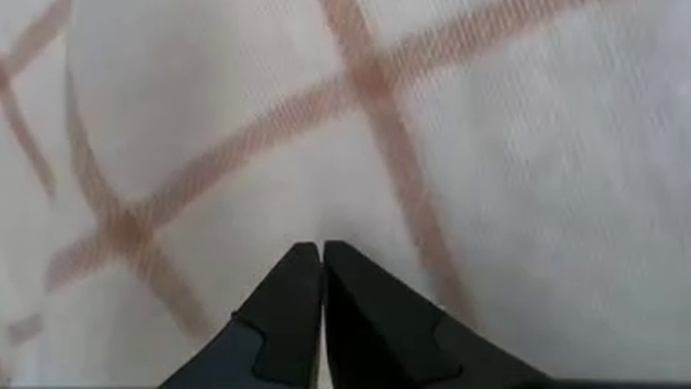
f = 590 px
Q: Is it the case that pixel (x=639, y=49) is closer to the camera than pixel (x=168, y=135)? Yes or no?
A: yes
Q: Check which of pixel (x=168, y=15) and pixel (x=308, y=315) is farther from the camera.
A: pixel (x=168, y=15)
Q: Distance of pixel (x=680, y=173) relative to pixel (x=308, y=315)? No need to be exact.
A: about 0.06 m
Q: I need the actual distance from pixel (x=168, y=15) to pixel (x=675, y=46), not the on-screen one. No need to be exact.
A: about 0.09 m
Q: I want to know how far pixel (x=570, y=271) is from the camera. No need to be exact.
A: about 0.10 m
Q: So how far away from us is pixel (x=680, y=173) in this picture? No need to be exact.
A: about 0.09 m
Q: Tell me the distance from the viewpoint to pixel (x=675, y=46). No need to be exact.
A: about 0.09 m
